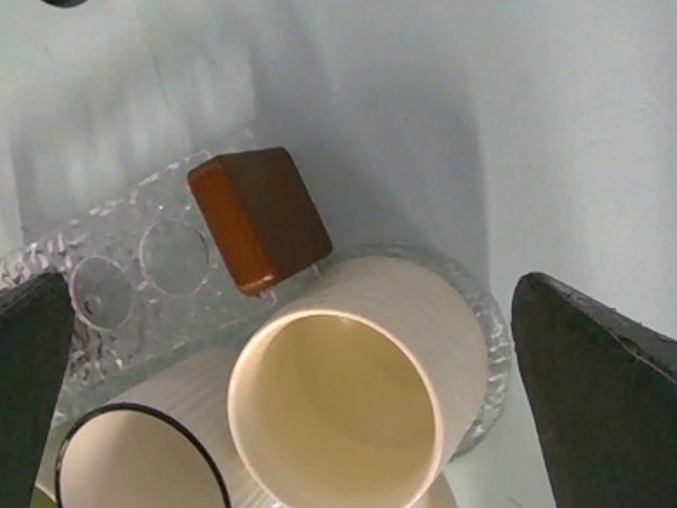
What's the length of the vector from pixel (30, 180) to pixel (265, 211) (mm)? 188
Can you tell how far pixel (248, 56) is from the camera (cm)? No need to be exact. 38
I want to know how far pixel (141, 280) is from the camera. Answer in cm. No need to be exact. 34
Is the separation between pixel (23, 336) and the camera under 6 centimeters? no
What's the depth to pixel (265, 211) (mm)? 326
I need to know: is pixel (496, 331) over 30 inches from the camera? no
